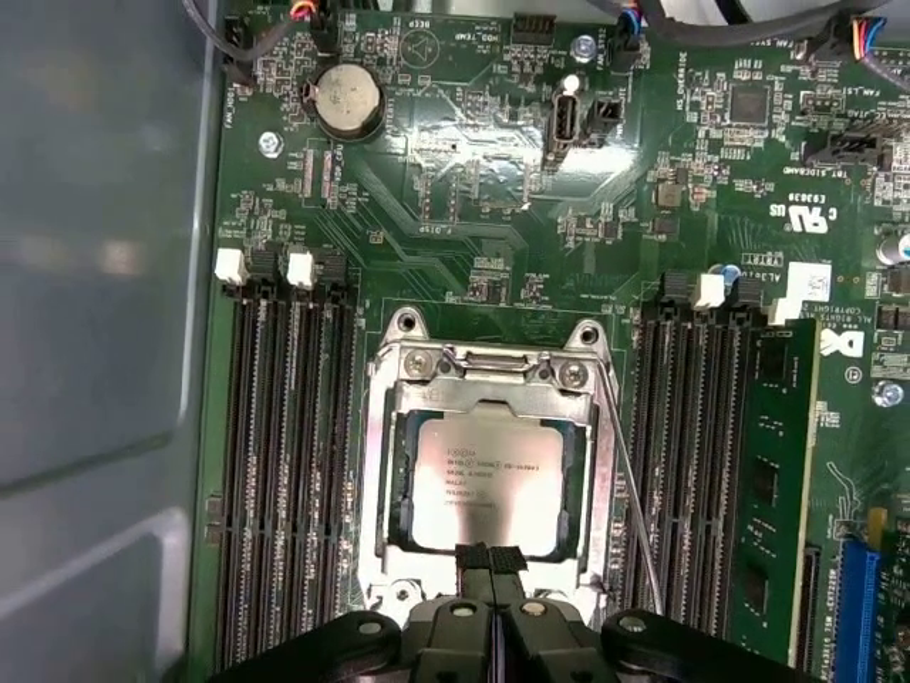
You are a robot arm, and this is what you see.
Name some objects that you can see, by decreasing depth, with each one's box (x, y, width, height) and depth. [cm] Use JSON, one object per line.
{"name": "black RAM slot", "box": [270, 302, 39, 341], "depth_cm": 17.5}
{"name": "black RAM slot", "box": [229, 302, 35, 363], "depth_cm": 17.4}
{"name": "black RAM slot", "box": [289, 305, 34, 331], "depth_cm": 17.4}
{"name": "black RAM slot", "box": [297, 306, 30, 326], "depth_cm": 17.4}
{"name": "black RAM slot", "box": [263, 302, 38, 345], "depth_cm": 17.4}
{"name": "black RAM slot", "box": [255, 303, 34, 350], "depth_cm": 17.3}
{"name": "black RAM slot", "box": [310, 306, 30, 320], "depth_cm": 17.3}
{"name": "black RAM slot", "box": [242, 302, 38, 357], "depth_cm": 17.3}
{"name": "black RAM slot", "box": [317, 306, 37, 319], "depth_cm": 17.2}
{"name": "green motherboard", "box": [189, 11, 721, 669], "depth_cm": 17.1}
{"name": "black RAM slot", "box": [216, 302, 39, 368], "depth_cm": 17.1}
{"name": "silver CPU processor", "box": [358, 307, 259, 316], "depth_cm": 16.5}
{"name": "blue connector", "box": [833, 541, 47, 142], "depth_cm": 16.5}
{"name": "black RAM slot", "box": [796, 545, 24, 128], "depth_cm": 16.4}

